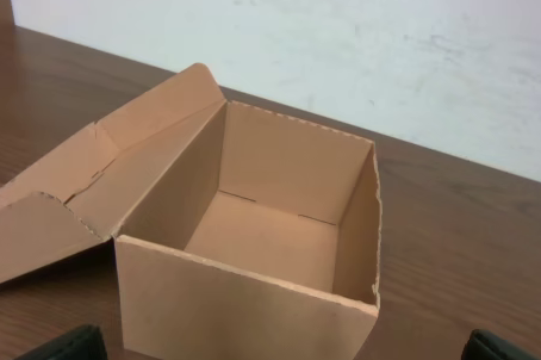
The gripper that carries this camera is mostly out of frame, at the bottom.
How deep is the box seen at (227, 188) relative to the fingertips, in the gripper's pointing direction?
11.4 inches
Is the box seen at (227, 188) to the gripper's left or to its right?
Left
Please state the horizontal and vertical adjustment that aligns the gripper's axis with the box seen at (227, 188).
Left by 2.2 inches, down by 3.1 inches
